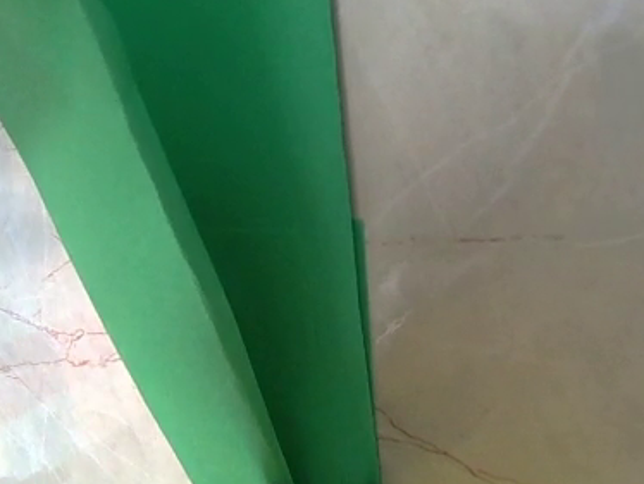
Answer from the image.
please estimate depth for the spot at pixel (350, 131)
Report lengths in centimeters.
8
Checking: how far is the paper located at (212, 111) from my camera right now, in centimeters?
9
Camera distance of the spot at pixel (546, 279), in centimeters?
7
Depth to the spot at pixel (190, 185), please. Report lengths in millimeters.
93
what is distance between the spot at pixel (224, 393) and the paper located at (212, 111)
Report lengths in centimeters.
4
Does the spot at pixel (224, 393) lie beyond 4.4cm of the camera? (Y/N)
Y.
